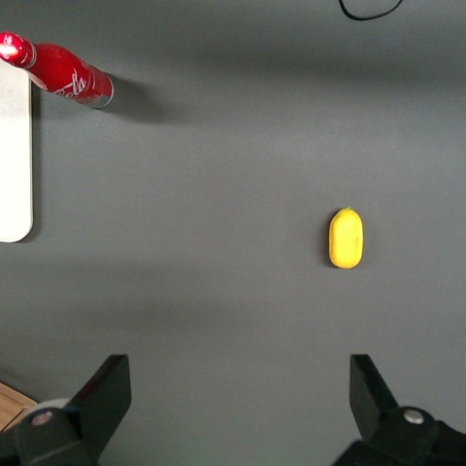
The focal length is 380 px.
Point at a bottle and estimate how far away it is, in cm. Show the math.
Location: (52, 67)
Edge pixels: (43, 89), (63, 48)
Apparent span = sqrt((63 - 43)^2 + (89 - 48)^2) = 46 px
True span ≈ 5.0 cm
Distance from the camera = focal length * true span / apparent span = 380 * 5.0 / 46 = 41.3 cm
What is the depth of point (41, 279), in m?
0.561
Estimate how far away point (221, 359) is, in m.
0.590
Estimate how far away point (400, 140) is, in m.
0.543
